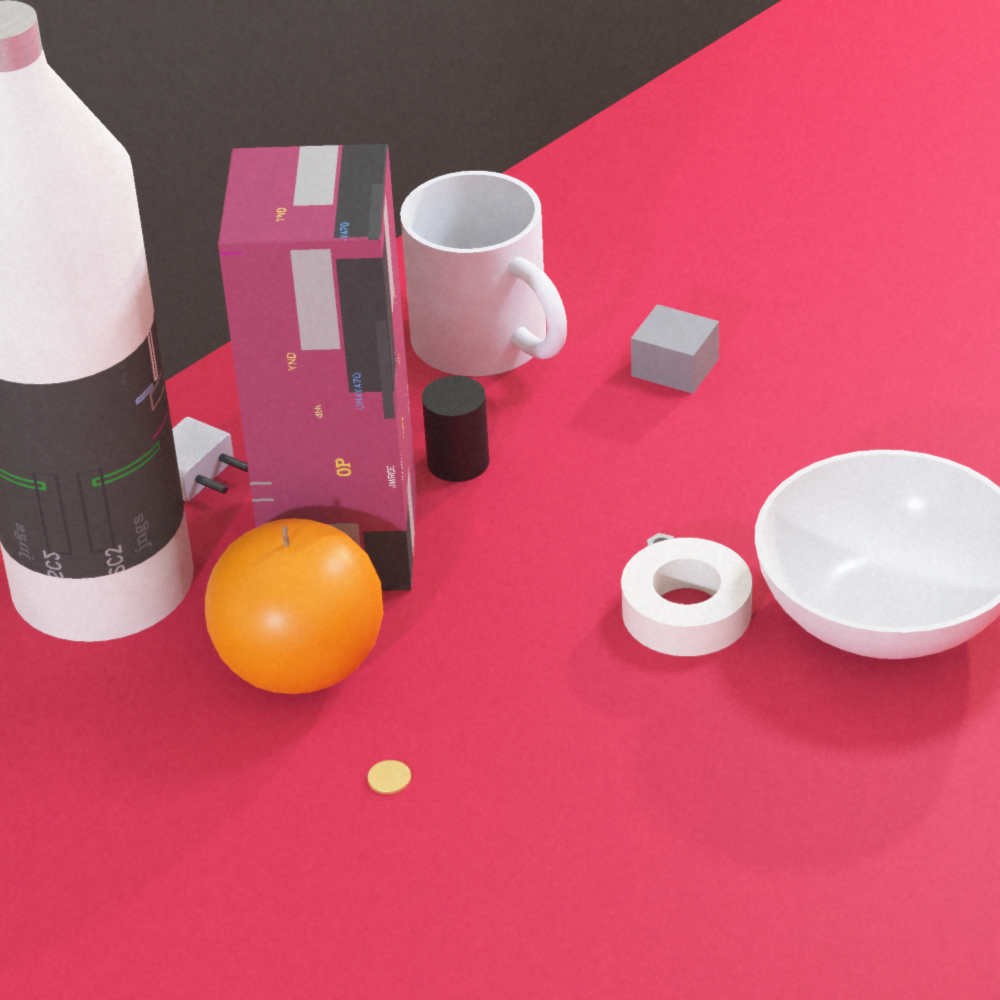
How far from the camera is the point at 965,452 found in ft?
4.643

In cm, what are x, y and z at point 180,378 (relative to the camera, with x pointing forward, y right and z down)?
(148.7, -16.7, -6.3)

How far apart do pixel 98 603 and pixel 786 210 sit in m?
0.476

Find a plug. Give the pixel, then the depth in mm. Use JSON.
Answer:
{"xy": [202, 456], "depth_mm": 1409}

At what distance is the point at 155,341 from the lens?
127.4 cm

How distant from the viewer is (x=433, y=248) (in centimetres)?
143.1

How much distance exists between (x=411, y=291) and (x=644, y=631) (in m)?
0.253

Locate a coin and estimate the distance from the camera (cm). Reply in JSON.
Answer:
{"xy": [389, 777], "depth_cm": 126.2}

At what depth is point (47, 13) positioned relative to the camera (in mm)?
1742

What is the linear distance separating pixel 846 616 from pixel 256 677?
27.5 centimetres

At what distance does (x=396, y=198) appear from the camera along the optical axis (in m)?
2.067

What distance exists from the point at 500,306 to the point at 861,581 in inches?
9.62

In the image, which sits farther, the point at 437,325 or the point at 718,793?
the point at 437,325

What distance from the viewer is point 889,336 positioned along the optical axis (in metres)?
1.488

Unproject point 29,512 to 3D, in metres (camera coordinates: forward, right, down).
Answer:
(1.292, -0.213, 0.006)

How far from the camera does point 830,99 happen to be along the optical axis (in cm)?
165.9

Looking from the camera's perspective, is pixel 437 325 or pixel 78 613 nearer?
pixel 78 613

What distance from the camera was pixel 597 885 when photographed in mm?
1212

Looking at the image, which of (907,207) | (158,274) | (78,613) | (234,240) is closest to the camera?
(234,240)
